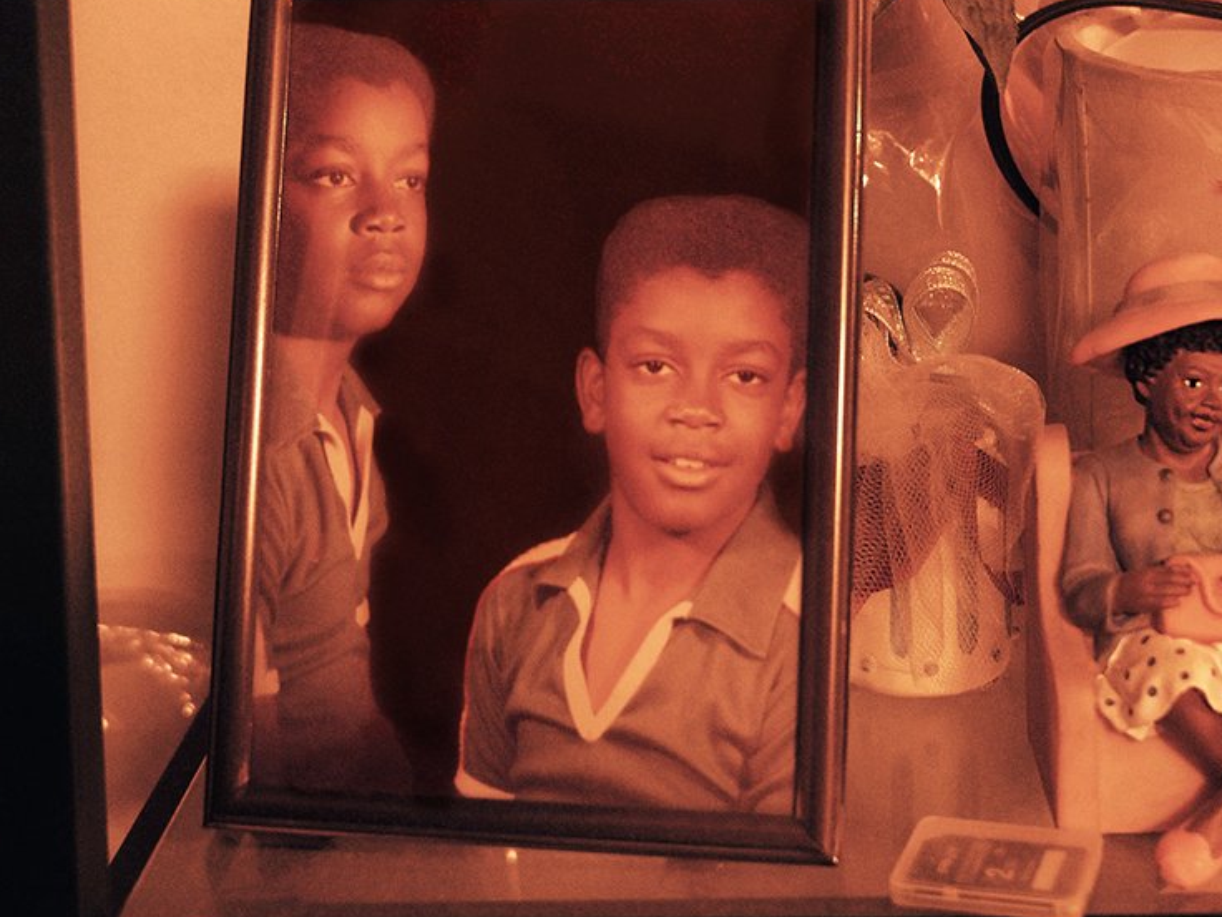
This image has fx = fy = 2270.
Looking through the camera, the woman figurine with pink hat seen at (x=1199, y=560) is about 0.601 m away.
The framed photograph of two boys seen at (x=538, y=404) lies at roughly 0.621 m from the camera.
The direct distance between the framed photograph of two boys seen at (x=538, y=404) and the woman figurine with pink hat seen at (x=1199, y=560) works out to 0.182 m.
